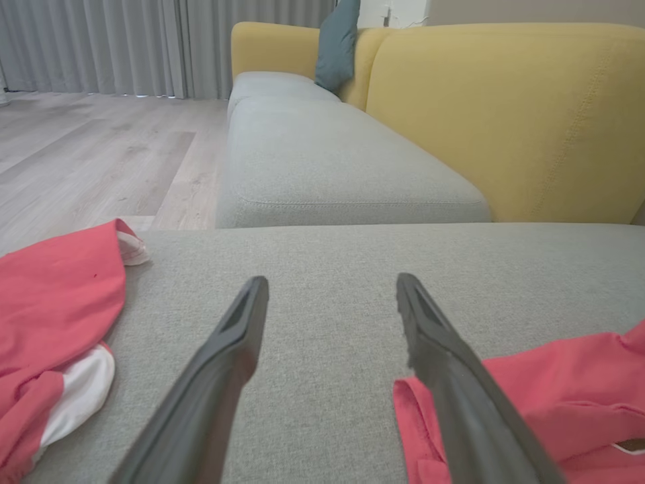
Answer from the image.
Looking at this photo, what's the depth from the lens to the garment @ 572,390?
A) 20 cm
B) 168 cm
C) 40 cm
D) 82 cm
A
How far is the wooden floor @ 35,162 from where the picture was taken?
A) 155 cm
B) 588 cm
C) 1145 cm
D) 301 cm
A
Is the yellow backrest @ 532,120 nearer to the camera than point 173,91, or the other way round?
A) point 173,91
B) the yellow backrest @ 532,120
B
